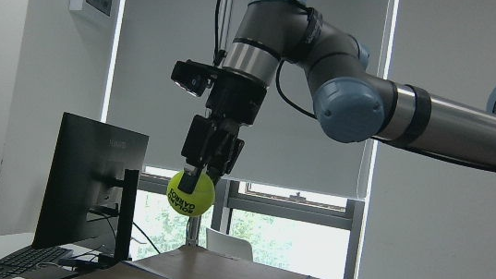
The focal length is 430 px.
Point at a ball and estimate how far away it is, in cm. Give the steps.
Location: (194, 204)
Edges: (166, 192), (214, 196)
Apparent size = √((214 − 166)² + (196 − 192)²) = 48 px
Physical size ≈ 7.0 cm
Depth = focal length × physical size / apparent size = 430 × 7.0 / 48 = 62.7 cm
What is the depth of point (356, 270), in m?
2.251
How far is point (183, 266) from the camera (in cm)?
112.1
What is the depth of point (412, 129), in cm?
55.4
